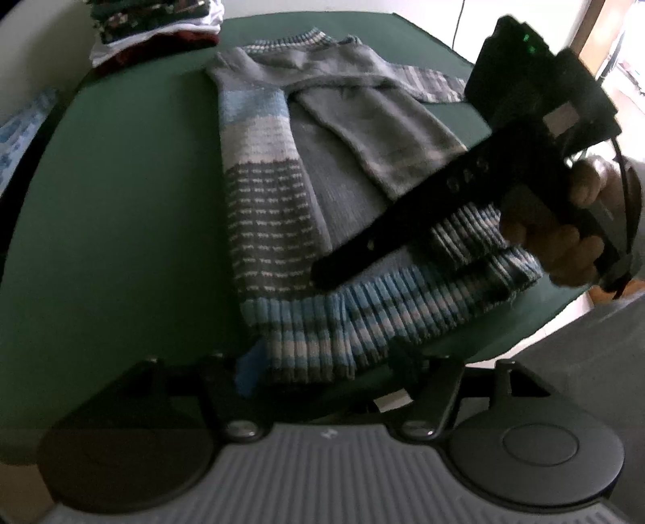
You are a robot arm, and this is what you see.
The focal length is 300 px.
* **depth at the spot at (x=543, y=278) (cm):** 22.6
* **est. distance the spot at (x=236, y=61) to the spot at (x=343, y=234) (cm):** 29.6
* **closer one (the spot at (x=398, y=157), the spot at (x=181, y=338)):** spot at (x=181, y=338)
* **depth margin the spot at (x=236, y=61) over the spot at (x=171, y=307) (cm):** 12.8
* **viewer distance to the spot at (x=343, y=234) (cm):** 21.2
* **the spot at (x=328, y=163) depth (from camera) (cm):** 24.5
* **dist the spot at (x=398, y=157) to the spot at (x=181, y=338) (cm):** 22.5
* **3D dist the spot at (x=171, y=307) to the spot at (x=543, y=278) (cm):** 30.4
